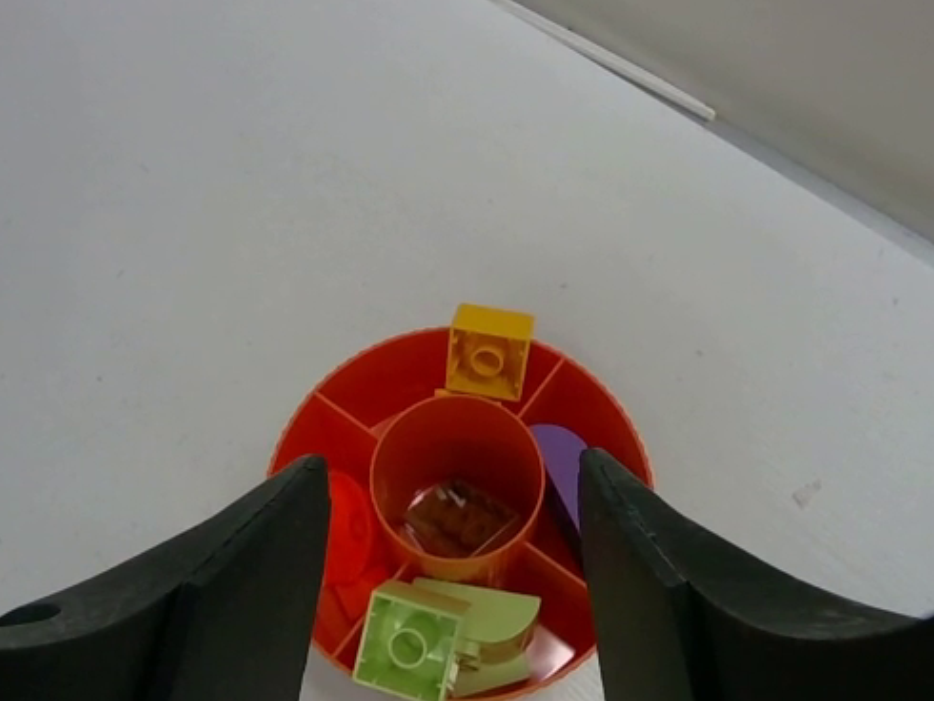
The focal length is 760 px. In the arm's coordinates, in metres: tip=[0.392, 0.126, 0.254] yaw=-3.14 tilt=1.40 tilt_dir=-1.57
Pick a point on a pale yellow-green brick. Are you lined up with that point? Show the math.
Pale yellow-green brick: pixel (410, 642)
Where the gripper would land if lowered straight down: (456, 606)
Offset right in the image ~ -0.015 m
Offset up in the image ~ -0.011 m
Image right, in the arm's axes = (cos(yaw), sin(yaw)) = (cos(-3.14), sin(-3.14)) = (-1.000, -0.002)
Image up, in the arm's axes = (-sin(yaw), cos(yaw)) = (0.002, -1.000)
Move = offset right * image right + offset up * image up = -0.015 * (-1.000, -0.002) + (-0.011) * (0.002, -1.000) = (0.015, 0.011) m
New position = tip + move = (0.392, 0.126) + (0.015, 0.011) = (0.407, 0.137) m
Length of the move = sqrt(0.015**2 + 0.011**2) = 0.019 m
Lined up (within 0.02 m)? 0.019 < 0.02, so yes
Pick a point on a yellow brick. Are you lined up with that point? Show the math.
Yellow brick: pixel (490, 351)
Where the gripper would land if lowered straight down: (456, 606)
Offset right in the image ~ 0.013 m
Offset up in the image ~ 0.101 m
Image right, in the arm's axes = (cos(yaw), sin(yaw)) = (cos(-3.14), sin(-3.14)) = (-1.000, -0.002)
Image up, in the arm's axes = (-sin(yaw), cos(yaw)) = (0.002, -1.000)
Move = offset right * image right + offset up * image up = 0.013 * (-1.000, -0.002) + 0.101 * (0.002, -1.000) = (-0.013, -0.101) m
New position = tip + move = (0.392, 0.126) + (-0.013, -0.101) = (0.379, 0.025) m
Length of the move = sqrt((-0.013)**2 + (-0.101)**2) = 0.102 m
Lined up (within 0.02 m)? 0.102 >= 0.02, so no
